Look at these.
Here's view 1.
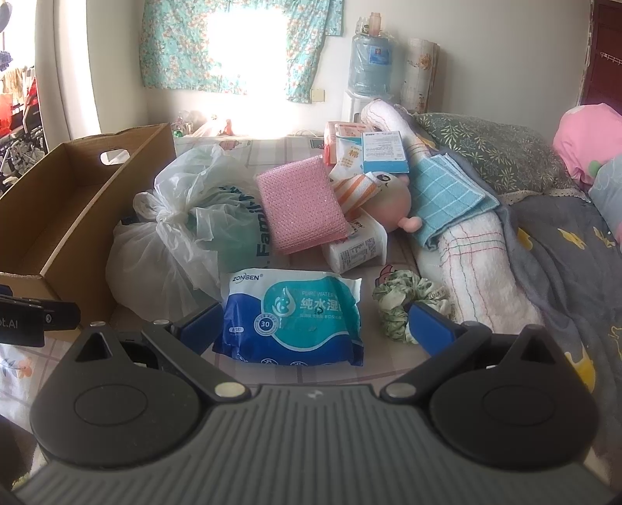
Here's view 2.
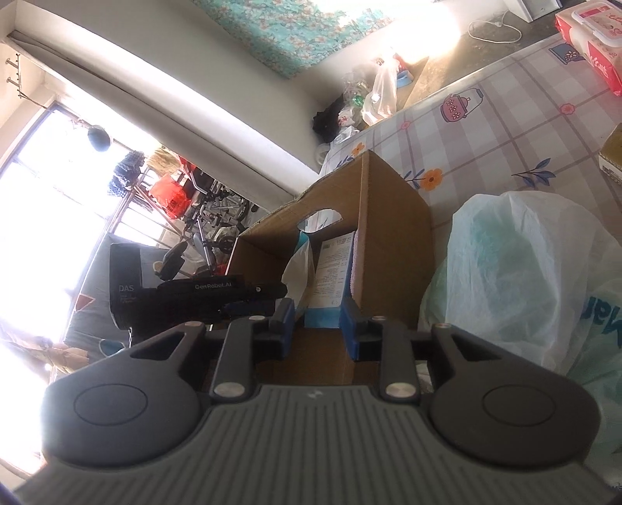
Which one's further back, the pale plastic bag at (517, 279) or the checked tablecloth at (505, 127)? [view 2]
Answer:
The checked tablecloth.
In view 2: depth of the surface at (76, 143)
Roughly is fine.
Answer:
Approximately 1876 mm.
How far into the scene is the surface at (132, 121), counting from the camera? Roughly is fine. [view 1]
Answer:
Approximately 1587 mm.
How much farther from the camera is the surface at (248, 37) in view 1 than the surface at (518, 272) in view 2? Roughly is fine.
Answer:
1373 mm.
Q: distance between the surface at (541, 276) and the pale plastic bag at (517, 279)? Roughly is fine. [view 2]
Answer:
Approximately 15 mm.
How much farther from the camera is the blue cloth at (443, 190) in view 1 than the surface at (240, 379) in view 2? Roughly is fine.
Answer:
325 mm.
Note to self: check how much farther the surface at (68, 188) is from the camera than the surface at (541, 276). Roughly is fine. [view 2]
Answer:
Approximately 1756 mm.
